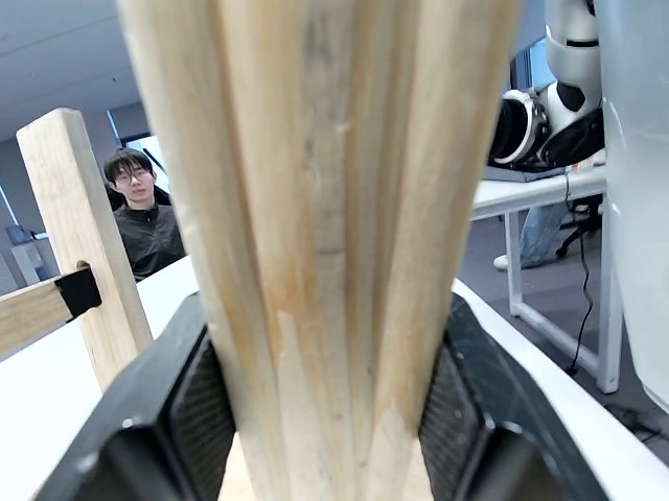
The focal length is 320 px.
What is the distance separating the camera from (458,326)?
0.068 m

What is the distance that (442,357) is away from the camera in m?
0.070
